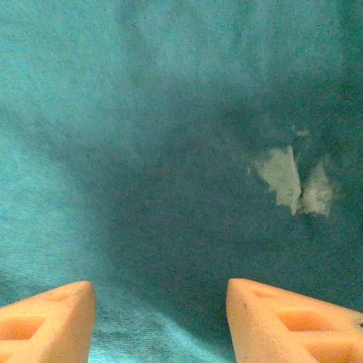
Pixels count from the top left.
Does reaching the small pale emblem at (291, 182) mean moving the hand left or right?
Right, no doubt.
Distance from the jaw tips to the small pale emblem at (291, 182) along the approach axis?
Estimated 1.2 centimetres.
